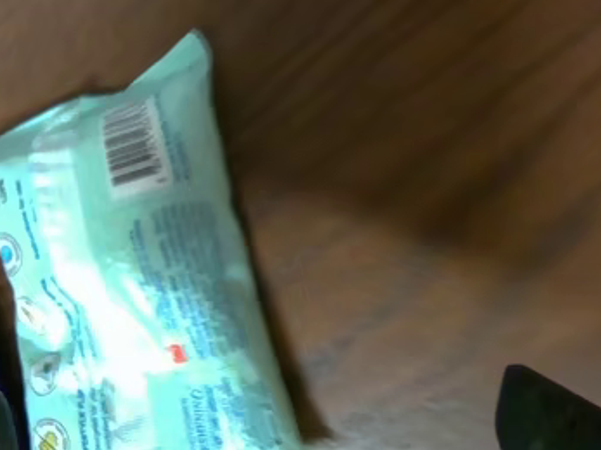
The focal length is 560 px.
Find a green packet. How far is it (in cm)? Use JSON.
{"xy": [151, 312], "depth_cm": 14.4}
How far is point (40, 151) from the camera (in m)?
0.15
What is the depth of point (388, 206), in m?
0.15
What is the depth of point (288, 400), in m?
0.15
